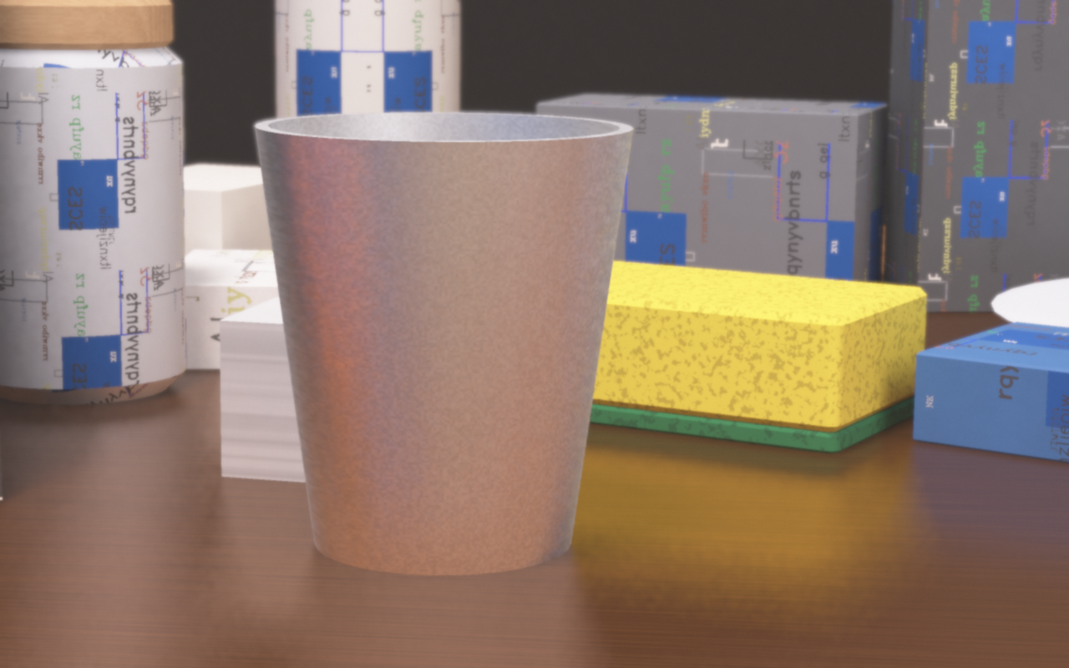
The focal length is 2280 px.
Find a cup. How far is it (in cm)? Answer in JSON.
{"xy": [443, 326], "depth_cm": 49.5}
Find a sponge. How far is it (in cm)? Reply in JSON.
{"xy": [757, 356], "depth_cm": 64.5}
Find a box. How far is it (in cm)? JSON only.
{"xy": [749, 183], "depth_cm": 88.6}
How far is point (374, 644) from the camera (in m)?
0.461
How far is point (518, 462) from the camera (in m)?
0.509
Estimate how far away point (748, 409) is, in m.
0.648
